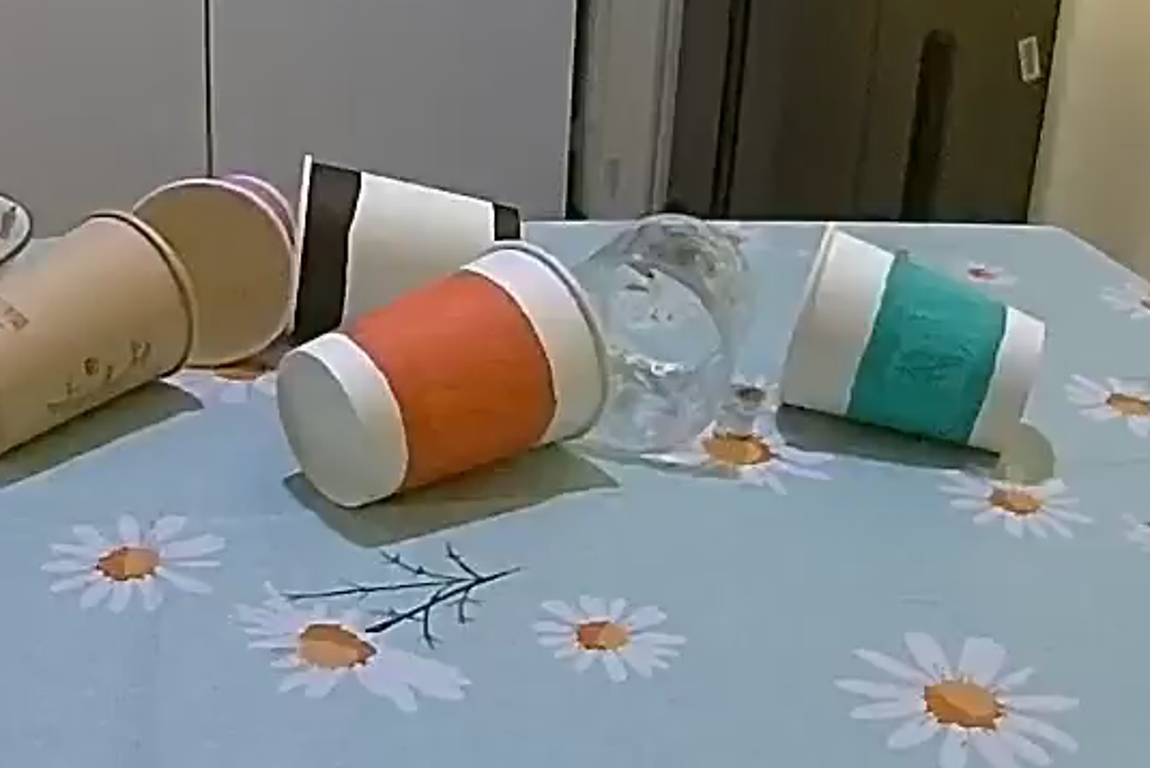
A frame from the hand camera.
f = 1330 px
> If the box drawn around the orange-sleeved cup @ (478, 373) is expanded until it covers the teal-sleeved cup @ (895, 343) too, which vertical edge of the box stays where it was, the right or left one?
left
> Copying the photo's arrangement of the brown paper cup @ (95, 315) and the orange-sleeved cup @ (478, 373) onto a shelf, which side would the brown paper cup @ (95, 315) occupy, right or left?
left
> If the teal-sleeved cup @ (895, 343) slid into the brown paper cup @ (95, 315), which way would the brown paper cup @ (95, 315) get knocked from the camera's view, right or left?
left
